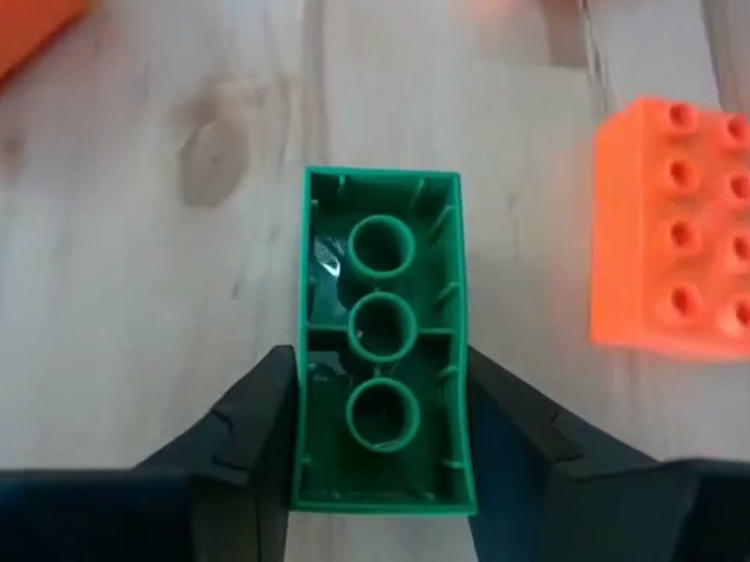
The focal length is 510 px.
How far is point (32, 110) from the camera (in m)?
0.136
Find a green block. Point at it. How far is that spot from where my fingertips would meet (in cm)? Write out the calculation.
Where the fingertips would meet: pixel (373, 374), depth ≈ 11.0 cm
Green block: pixel (383, 465), depth ≈ 9.4 cm
Ahead = object depth − fingertip depth = 9.4 − 11.0 = -1.6 cm
Right of the fingertips ≈ 0.0 cm
Down from the fingertips ≈ 1.4 cm
Distance = √(ahead² + right² + down²) = √((-1.6)² + 0.0² + 1.4²) = 2.1 cm
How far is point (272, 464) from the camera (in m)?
0.075
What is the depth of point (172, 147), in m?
0.138
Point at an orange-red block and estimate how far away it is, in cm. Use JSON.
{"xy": [678, 255], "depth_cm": 12.3}
